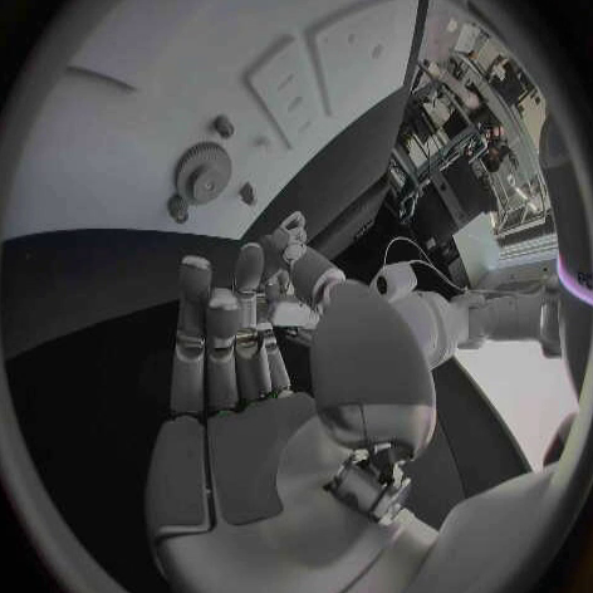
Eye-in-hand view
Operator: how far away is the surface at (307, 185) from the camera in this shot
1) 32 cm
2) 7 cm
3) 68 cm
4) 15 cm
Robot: 1
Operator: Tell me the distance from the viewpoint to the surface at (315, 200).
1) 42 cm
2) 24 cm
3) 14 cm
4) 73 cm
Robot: 1
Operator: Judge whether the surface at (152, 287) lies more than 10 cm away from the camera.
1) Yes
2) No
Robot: 1
